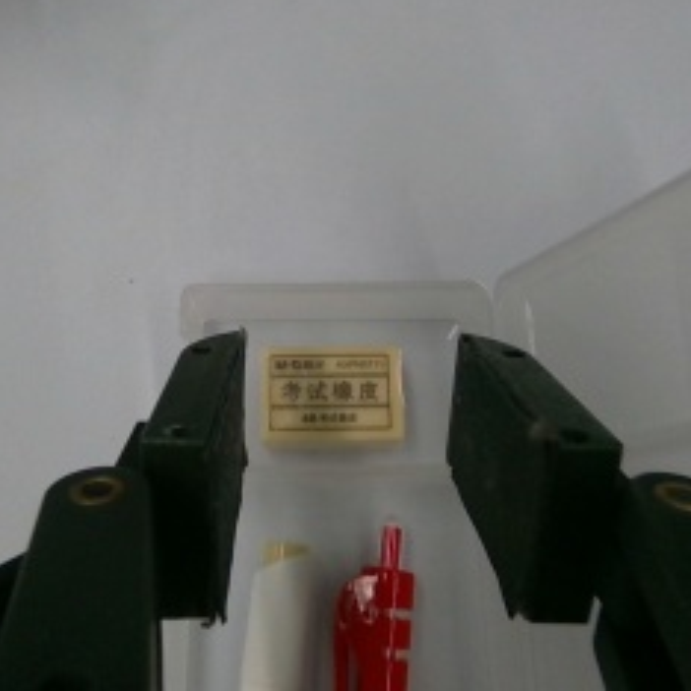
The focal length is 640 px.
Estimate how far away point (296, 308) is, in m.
0.170
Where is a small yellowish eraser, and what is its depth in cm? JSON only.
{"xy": [332, 388], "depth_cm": 14.7}
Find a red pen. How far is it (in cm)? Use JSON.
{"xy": [376, 597], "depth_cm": 13.6}
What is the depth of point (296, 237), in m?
0.177
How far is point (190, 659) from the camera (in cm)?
14.4
